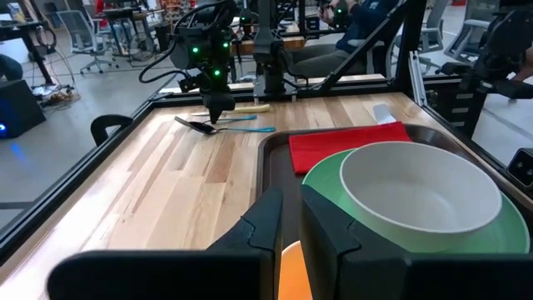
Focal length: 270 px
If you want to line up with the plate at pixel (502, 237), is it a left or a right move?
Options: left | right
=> right
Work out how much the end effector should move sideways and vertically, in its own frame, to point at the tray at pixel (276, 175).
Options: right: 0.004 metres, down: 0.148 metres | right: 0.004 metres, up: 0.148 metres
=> right: 0.004 metres, down: 0.148 metres
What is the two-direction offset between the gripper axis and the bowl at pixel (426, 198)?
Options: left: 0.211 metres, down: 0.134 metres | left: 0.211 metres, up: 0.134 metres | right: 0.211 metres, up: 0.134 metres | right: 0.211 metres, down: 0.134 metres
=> right: 0.211 metres, down: 0.134 metres
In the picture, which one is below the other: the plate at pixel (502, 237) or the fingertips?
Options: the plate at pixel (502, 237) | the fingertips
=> the plate at pixel (502, 237)
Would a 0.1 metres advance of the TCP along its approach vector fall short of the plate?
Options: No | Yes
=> Yes
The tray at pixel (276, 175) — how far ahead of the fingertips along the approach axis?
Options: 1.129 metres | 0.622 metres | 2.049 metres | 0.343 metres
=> 0.343 metres
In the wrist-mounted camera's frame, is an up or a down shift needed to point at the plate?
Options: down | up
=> down
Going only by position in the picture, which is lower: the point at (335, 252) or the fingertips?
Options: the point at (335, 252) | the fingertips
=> the point at (335, 252)
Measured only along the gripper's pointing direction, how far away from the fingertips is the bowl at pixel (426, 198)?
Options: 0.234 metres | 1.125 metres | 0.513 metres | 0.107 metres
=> 0.234 metres
